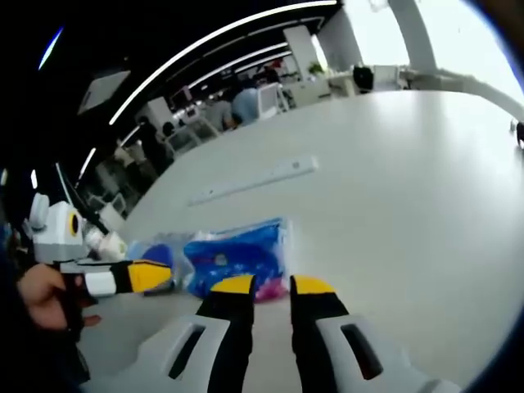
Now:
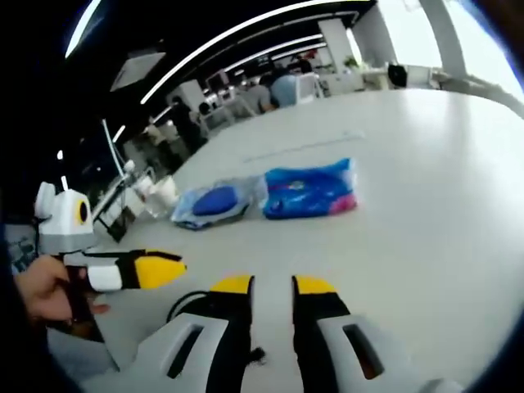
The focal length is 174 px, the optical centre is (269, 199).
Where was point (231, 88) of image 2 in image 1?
[198, 102]
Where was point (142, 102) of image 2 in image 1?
[110, 123]
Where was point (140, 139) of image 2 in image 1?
[111, 162]
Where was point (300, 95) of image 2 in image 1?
[262, 108]
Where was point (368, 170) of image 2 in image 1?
[316, 228]
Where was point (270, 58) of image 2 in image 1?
[233, 71]
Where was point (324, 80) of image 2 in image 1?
[289, 89]
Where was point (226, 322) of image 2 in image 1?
on the gripper
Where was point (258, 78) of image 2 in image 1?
[222, 92]
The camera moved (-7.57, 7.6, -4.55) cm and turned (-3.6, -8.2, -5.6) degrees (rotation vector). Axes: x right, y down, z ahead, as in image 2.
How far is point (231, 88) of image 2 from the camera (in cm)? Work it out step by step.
Same point in image 1: (198, 102)
Lens distortion: too large to triangulate
Depth by eye ≈ 282.2 cm
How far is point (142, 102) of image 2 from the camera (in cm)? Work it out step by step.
Same point in image 1: (110, 123)
Lens distortion: too large to triangulate
Depth by eye ≈ 341.7 cm
